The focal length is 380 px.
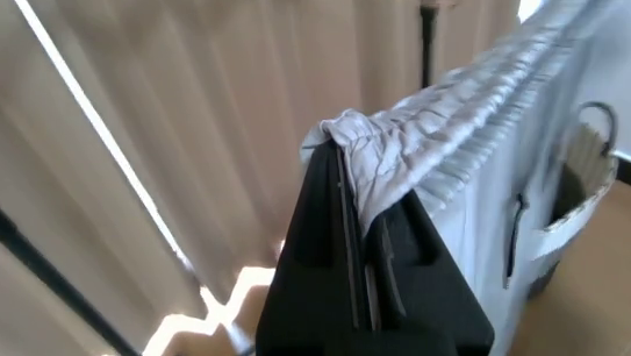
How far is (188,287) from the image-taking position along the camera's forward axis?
105.5 centimetres

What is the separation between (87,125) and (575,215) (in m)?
0.97

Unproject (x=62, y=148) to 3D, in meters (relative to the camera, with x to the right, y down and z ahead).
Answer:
(-0.475, -0.056, 0.711)

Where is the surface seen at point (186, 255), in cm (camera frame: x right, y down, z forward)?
(-33.7, 19.9, 99.9)

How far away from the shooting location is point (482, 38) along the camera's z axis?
1.25 meters

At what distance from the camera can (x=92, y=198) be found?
31.25 inches

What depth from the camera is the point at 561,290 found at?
3.548ft

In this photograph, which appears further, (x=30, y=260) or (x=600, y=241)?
(x=600, y=241)

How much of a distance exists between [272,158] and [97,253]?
45.9cm

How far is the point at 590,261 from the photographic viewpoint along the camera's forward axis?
1.13m

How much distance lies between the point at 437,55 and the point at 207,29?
2.388 feet

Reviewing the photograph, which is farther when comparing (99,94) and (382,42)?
(382,42)

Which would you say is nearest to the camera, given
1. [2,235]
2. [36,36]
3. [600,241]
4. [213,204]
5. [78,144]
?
[2,235]

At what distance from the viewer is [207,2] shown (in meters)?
0.72

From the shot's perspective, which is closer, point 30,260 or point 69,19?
point 30,260

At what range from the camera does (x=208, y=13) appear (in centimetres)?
73.4

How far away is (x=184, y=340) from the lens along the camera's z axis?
1129 mm

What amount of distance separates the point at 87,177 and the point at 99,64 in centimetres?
23.4

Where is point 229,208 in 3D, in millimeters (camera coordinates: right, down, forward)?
(-227, 79, 1002)

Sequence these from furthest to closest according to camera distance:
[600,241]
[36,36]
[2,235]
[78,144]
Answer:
1. [600,241]
2. [78,144]
3. [36,36]
4. [2,235]

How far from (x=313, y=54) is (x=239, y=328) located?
81.0cm

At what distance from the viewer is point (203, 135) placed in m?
0.86

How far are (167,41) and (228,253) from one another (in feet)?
1.94
